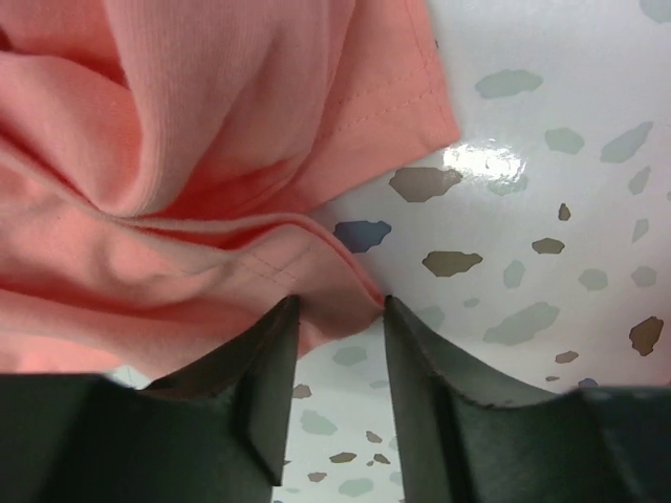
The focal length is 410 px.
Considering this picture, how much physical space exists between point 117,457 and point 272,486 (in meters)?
0.071

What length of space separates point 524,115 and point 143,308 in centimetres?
13.3

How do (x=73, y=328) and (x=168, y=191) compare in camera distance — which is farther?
(x=73, y=328)

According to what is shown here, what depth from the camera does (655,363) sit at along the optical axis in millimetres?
158

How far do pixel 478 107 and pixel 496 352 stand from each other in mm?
94

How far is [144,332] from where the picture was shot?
0.451 ft

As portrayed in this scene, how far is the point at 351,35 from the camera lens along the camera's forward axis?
10.0 centimetres

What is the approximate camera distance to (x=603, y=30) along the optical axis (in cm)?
10.1

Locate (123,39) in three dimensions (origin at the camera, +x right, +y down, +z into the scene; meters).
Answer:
(-0.038, -0.037, 0.069)

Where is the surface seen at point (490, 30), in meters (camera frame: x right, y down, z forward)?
(0.037, -0.057, 0.102)

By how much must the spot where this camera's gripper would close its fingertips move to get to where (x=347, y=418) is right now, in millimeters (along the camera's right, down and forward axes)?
(3, 55, 37)

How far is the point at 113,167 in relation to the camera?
9.5 cm

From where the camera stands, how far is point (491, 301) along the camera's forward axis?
147mm

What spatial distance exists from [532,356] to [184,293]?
0.131 metres

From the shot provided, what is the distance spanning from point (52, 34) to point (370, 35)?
0.247 ft

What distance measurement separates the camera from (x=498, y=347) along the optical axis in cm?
15.8

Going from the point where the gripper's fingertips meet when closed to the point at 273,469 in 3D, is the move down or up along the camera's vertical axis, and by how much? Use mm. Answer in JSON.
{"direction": "down", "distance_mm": 31}

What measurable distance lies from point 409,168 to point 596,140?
2.06 inches

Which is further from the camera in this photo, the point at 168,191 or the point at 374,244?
the point at 374,244

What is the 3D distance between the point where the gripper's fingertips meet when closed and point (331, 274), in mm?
21

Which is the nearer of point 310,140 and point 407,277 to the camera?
point 310,140

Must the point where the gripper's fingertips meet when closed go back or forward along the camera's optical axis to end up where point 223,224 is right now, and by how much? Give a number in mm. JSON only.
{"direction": "back", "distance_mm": 36}

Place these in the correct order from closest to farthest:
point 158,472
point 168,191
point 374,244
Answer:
point 158,472, point 168,191, point 374,244

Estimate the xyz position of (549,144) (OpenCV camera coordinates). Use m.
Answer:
(0.058, -0.032, 0.116)

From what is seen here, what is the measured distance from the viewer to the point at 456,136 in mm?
116

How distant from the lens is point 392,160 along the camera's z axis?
0.395 ft

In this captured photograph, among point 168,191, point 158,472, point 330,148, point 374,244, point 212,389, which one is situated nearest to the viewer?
point 158,472
